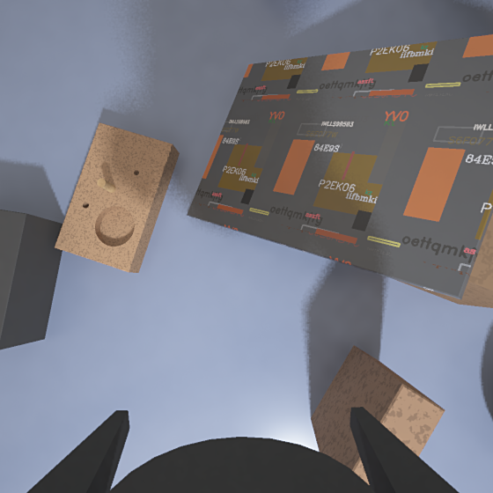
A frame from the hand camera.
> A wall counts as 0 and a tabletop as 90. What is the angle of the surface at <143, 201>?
90 deg
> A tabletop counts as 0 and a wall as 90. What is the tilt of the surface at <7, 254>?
0 deg
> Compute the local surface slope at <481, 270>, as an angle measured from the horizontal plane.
0 deg
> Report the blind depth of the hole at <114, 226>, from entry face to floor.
0.9cm
